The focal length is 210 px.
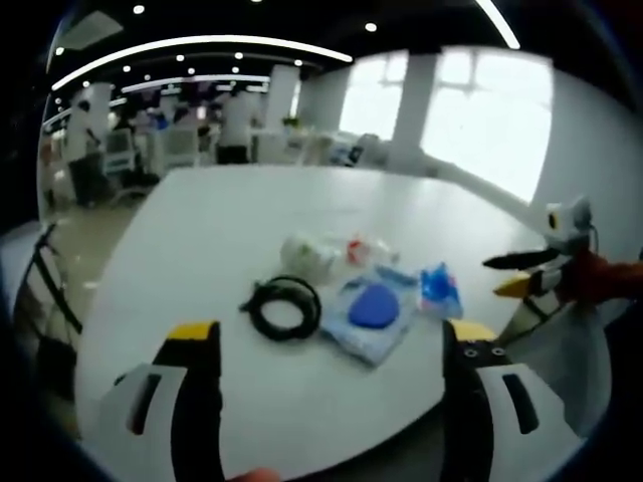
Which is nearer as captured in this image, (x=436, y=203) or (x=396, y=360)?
(x=396, y=360)

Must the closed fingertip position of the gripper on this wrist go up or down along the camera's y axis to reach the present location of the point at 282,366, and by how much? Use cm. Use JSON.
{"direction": "down", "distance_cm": 11.2}

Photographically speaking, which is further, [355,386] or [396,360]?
[396,360]

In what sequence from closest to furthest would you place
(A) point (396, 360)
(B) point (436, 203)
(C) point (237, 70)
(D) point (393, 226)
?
1. (A) point (396, 360)
2. (D) point (393, 226)
3. (B) point (436, 203)
4. (C) point (237, 70)

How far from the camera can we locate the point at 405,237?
598mm

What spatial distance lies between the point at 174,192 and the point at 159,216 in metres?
0.200

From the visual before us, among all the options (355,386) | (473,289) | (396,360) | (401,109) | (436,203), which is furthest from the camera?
(401,109)

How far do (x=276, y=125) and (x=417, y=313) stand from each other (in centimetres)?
550.5

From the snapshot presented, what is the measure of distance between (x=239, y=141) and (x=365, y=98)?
2716 mm

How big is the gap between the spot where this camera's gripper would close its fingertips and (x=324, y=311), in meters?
0.203

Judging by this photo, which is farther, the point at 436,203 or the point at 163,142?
the point at 163,142

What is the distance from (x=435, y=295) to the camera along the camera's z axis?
1.203 feet

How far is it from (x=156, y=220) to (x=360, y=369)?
588 mm

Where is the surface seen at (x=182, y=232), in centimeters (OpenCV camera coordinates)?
(-34.9, -0.8, 42.1)

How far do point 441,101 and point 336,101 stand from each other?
2.836 metres

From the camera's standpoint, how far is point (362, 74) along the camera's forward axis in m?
3.457

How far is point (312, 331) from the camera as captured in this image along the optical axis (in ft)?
0.871

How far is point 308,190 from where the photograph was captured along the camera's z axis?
80.1 centimetres

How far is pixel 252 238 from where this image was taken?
1.499 feet

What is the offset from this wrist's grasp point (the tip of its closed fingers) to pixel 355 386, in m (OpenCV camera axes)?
(0.035, 0.136, 0.092)

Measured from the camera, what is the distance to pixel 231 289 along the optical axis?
31.8 cm

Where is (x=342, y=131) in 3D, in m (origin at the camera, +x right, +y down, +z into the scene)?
(0.276, -2.261, 4.223)

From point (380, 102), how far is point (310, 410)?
13.574 feet

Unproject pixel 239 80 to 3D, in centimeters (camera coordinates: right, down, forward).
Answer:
(-237.2, -409.8, 418.0)

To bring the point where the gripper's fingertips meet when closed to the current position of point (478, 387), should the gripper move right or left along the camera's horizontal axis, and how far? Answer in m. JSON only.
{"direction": "right", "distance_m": 0.062}

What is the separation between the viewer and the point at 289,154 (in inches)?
113.18

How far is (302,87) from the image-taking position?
5.196 metres
